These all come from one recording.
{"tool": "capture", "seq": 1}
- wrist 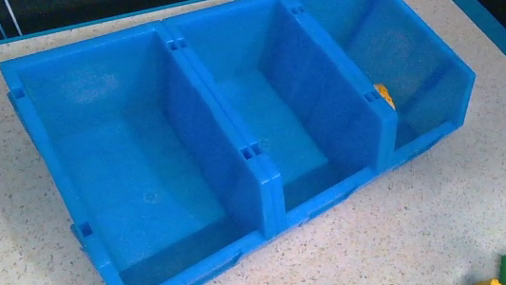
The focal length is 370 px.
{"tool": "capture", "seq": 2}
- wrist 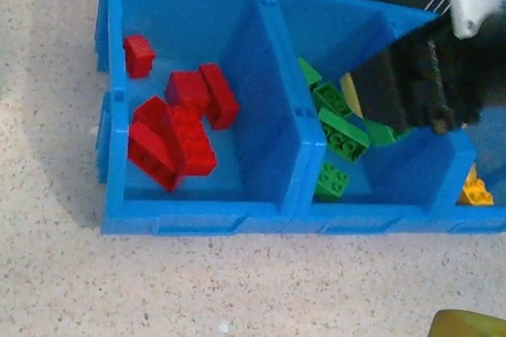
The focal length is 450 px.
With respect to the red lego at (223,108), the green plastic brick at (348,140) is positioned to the right in the frame.
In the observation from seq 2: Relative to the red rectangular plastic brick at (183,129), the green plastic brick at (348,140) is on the right in the image.
